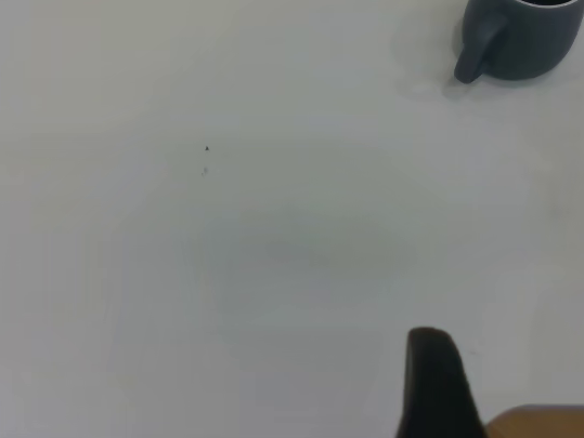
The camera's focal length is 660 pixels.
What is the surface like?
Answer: It is a plain, pale tabletop-like surface with a couple of tiny dark specks.
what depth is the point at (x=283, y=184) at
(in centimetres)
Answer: 54.0 cm
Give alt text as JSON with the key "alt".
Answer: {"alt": "A dark mug partly in view at the top right of a pale surface, with a black gripper finger and a brown object at the bottom right."}
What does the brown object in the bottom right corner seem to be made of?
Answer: Possibly wood or cardboard
